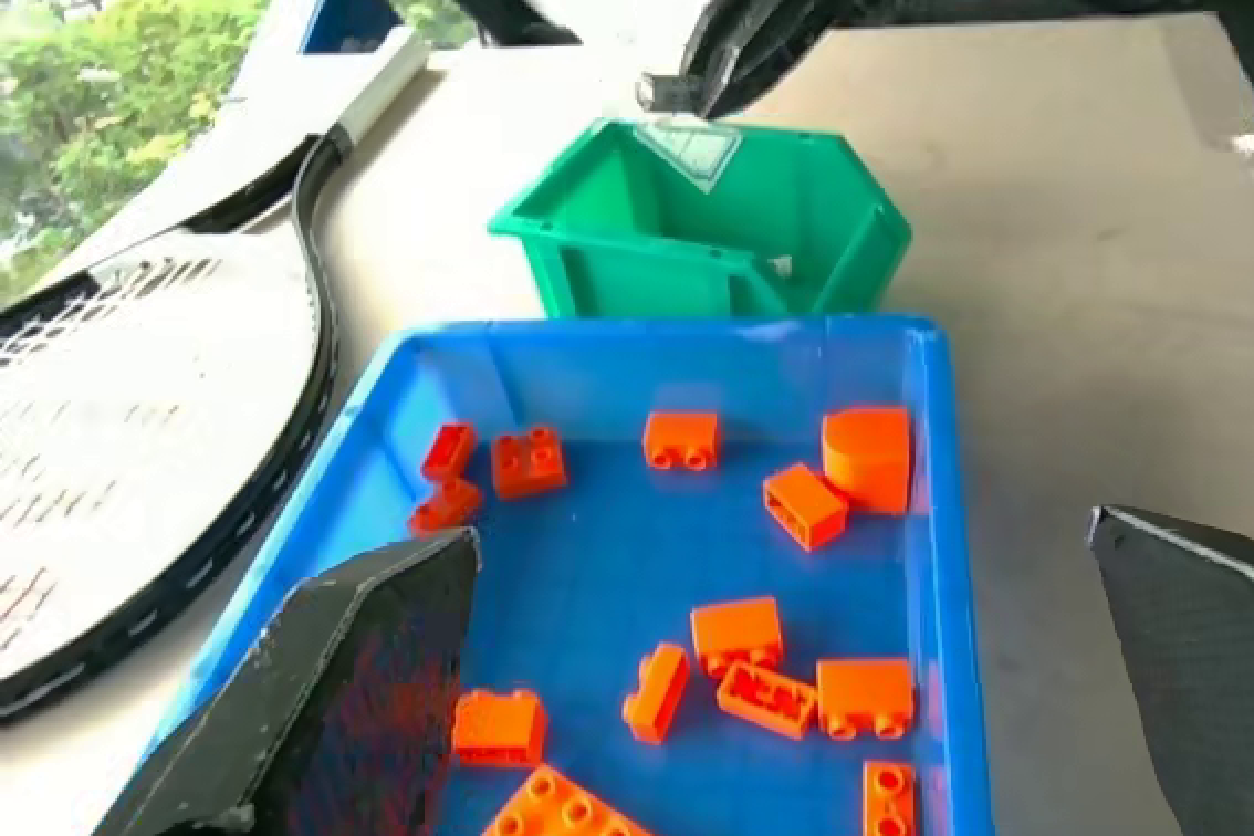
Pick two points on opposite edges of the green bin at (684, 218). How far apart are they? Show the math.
Real size ≈ 18.8 cm
Endpoints: (494, 218), (903, 218)
Size in the image = 903 − 494 = 409 px
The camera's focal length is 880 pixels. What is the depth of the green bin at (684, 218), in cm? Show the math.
Distance from the camera = focal length × real size / size in the image = 880 × 18.8 / 409 = 40.4 cm
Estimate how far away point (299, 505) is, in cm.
30.1
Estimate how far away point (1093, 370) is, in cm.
38.7
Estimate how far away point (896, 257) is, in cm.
41.6
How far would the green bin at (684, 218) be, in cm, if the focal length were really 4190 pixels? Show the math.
Distance from the camera = focal length × real size / size in the image = 4190 × 18.8 / 409 = 192.6 cm
